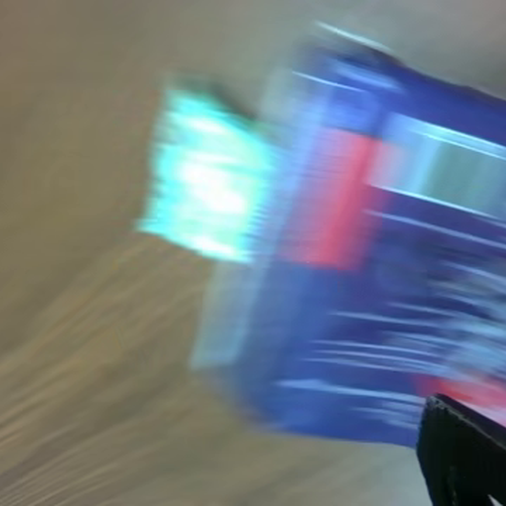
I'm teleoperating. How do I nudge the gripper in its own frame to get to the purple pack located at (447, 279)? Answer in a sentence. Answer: Move the gripper 10.8 cm to the right, 2.2 cm down and 10.4 cm forward.
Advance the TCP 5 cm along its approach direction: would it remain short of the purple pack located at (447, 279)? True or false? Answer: True
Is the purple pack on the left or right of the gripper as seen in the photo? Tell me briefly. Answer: Right, no doubt.
